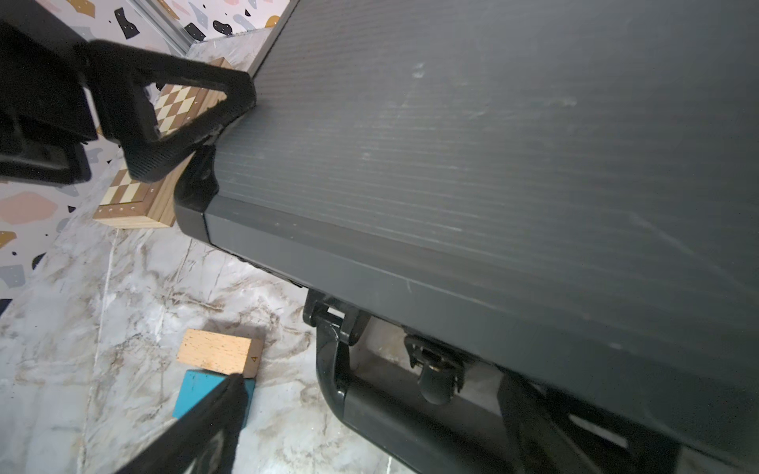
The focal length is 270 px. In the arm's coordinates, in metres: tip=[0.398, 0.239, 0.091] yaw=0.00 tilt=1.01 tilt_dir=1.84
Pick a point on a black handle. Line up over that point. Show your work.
Black handle: pixel (391, 409)
Going straight down, the gripper lands at: (413, 388)
Error right in the picture ~ -0.015 m
Error up in the picture ~ -0.010 m
Picture right, in the arm's axes = (cos(yaw), sin(yaw)) = (cos(0.00), sin(0.00)) = (1.000, 0.000)
Picture up, in the arm's axes = (-sin(yaw), cos(yaw)) = (0.000, 1.000)
Move = error right * picture right + error up * picture up = -0.015 * (1.000, 0.000) + (-0.010) * (0.000, 1.000) = (-0.015, -0.010) m
Target = tip + move = (0.398, 0.239) + (-0.015, -0.010) = (0.383, 0.229) m
Length of the move = sqrt((-0.015)**2 + (-0.010)**2) = 0.018 m
Lined up before moving (within 0.02 m)? 0.018 < 0.02, so yes
